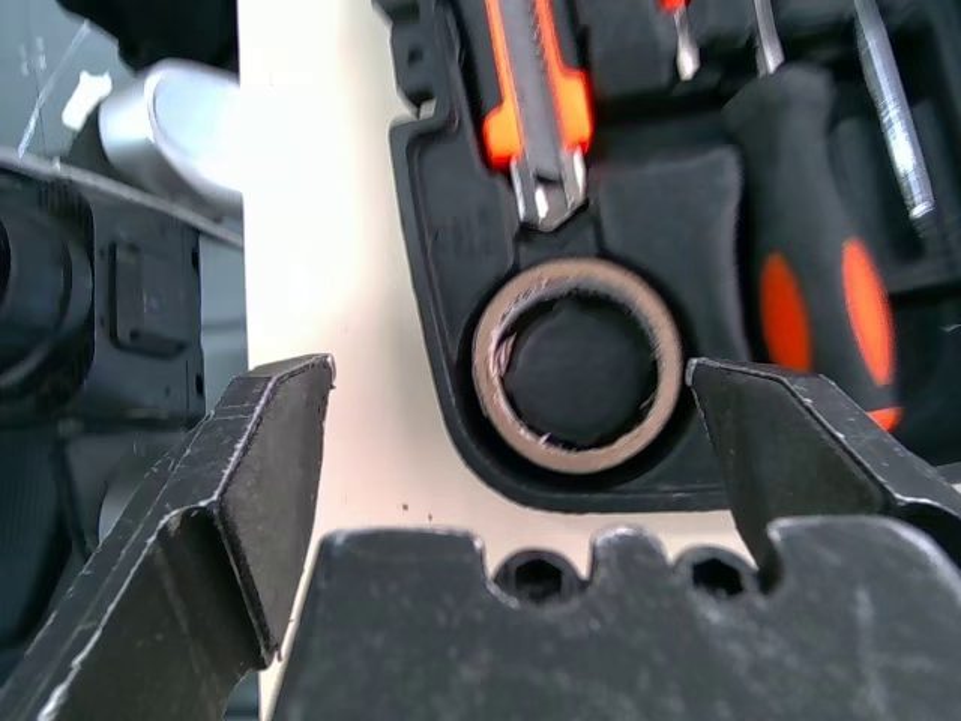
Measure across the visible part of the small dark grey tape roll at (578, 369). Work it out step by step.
Actual size ~ 5.2 cm
Opposite edges: (578, 259), (578, 473)
Size in pixels = 473 - 259 = 214 px
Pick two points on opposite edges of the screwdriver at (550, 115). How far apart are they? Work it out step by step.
Actual size ~ 2.7 cm
Opposite edges: (485, 115), (590, 115)
Size in pixels = 590 - 485 = 105 px
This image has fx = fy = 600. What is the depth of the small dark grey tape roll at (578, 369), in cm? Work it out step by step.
Distance = focal length * actual size / size in pixels = 600 * 5.2 / 214 = 14.6 cm
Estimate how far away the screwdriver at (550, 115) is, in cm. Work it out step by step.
Distance = focal length * actual size / size in pixels = 600 * 2.7 / 105 = 15.4 cm
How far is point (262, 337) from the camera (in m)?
0.186
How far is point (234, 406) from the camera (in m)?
0.072
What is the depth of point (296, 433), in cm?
8.2
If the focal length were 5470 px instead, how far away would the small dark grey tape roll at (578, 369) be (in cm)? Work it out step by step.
Distance = focal length * actual size / size in pixels = 5470 * 5.2 / 214 = 132.9 cm
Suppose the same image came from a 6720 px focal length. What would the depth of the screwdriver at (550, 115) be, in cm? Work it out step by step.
Distance = focal length * actual size / size in pixels = 6720 * 2.7 / 105 = 172.8 cm
